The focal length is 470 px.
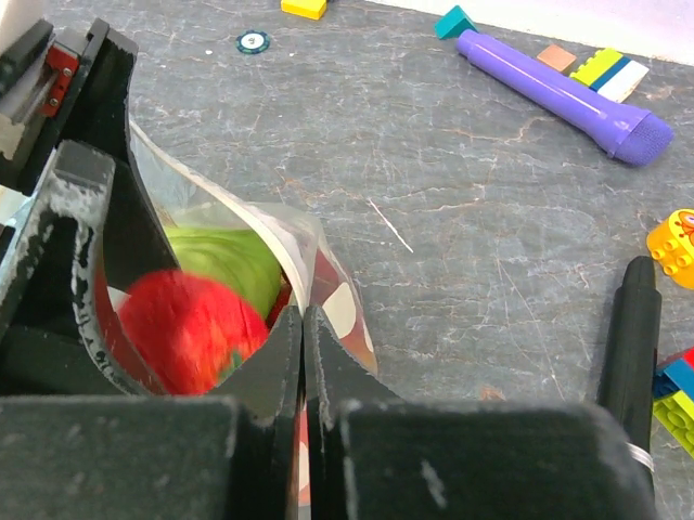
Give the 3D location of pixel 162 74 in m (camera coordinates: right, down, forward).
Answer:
(-0.211, -0.212, 0.518)

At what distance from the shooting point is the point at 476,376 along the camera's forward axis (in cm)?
37.5

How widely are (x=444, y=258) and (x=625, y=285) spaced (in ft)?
0.473

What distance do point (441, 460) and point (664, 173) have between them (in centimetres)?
54.6

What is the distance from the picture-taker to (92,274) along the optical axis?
0.087 m

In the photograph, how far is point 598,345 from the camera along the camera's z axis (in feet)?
1.289

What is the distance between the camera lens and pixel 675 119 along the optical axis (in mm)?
512

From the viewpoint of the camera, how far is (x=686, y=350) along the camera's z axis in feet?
1.194

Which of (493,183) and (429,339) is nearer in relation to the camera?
(429,339)

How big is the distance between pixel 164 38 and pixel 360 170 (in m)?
0.305

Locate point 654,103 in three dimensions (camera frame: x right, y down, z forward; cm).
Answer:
(32.4, -16.6, 52.2)

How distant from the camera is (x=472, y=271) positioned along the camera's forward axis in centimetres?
41.9

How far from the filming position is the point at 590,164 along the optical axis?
0.480 meters

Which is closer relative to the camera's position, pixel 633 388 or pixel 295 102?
pixel 633 388

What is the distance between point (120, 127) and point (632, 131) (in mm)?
444

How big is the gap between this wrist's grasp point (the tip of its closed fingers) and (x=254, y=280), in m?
0.125

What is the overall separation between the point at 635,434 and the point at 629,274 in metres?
0.135

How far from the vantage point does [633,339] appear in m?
0.367

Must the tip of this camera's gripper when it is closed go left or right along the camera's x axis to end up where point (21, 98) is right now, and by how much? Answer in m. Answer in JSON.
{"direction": "left", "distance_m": 0.060}

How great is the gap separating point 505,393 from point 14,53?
367mm

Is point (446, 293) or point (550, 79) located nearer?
point (446, 293)

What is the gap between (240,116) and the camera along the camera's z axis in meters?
0.492

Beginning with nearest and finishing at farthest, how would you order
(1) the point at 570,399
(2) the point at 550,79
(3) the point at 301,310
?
1. (3) the point at 301,310
2. (1) the point at 570,399
3. (2) the point at 550,79

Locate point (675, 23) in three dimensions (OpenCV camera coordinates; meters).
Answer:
(0.359, -0.261, 0.544)

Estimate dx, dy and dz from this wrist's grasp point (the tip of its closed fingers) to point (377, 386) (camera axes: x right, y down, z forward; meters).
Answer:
(0.019, 0.006, -0.063)

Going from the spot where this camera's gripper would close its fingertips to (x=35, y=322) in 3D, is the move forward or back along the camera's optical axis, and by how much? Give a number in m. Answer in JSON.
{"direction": "back", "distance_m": 0.054}

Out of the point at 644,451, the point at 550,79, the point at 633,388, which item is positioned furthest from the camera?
the point at 550,79
